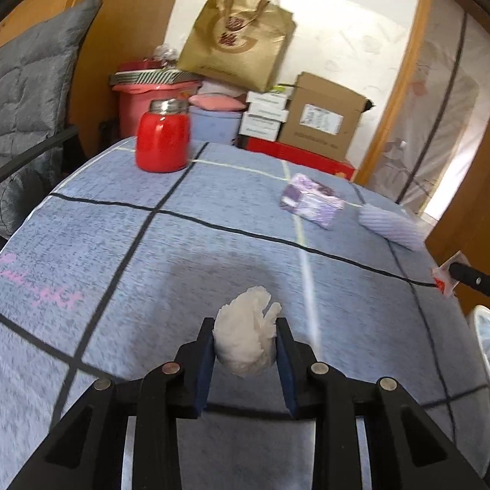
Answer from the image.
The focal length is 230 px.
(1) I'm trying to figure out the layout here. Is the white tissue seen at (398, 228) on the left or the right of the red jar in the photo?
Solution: Right.
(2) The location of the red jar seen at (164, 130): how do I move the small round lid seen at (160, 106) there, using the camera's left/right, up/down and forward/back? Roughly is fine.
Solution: Right 7 millimeters / down 34 millimeters / forward 14 millimeters.
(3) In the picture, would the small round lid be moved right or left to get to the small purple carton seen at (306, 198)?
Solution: Right.
